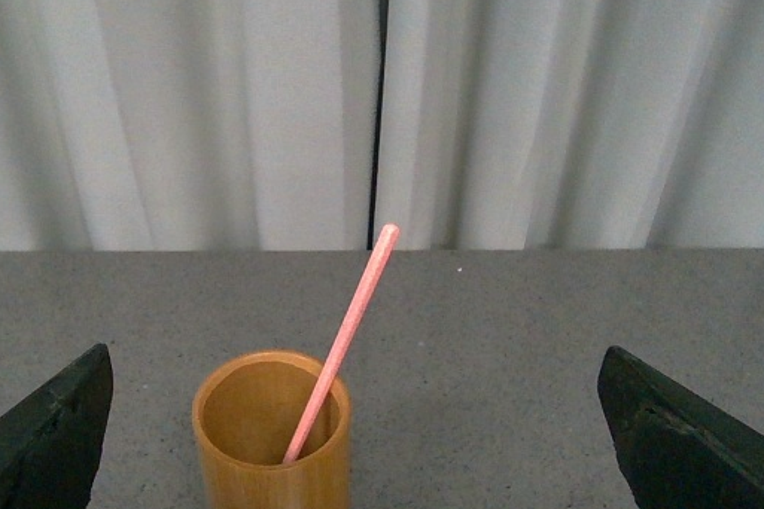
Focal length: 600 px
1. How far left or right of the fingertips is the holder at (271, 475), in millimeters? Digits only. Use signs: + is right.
-19
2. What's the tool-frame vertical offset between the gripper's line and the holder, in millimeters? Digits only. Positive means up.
-165
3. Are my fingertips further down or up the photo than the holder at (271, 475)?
up
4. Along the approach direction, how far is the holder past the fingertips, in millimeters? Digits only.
103
